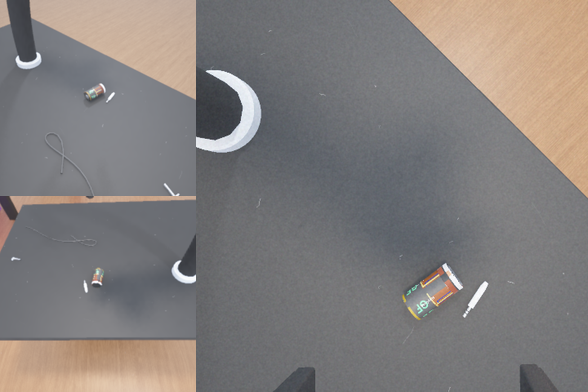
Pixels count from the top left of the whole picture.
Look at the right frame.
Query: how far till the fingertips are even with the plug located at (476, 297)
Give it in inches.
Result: 11.7 in.
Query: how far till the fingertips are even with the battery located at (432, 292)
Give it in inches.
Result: 10.7 in.
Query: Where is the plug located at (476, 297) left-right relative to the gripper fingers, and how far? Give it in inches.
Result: Right 1.9 in.
